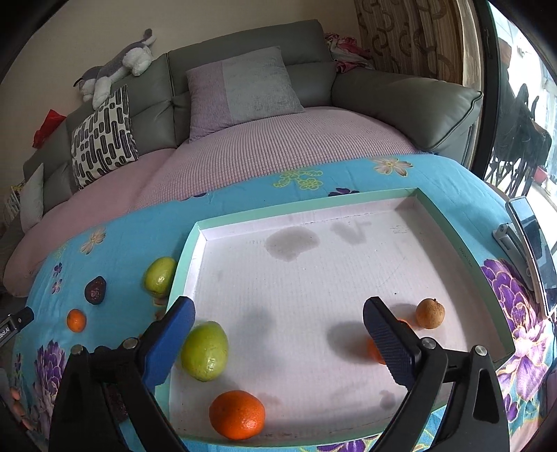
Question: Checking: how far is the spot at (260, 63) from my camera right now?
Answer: 59.0 centimeters

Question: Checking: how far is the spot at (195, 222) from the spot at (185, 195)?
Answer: 12.7 centimeters

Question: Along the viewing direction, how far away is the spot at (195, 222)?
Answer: 30.2 centimeters

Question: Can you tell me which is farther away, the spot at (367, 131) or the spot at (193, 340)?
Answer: the spot at (367, 131)

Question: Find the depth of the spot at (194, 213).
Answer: 31.7 centimeters

